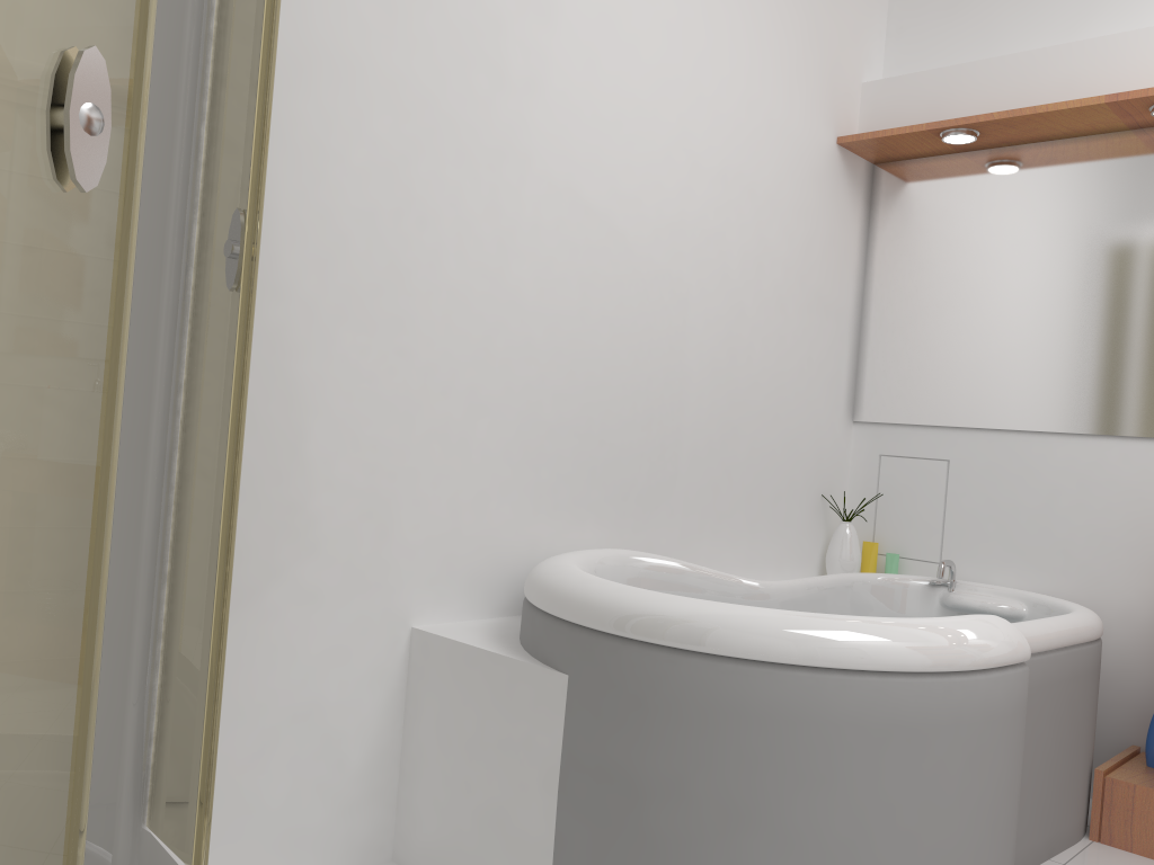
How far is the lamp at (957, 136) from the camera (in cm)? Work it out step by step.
Endpoints: (940, 136), (978, 136)
Physical size ≈ 11.6 cm
Size in pixels = 978 - 940 = 38 px
Focal length ≈ 1000 px
Depth = focal length × physical size / size in pixels = 1000 × 11.6 / 38 = 305.3 cm
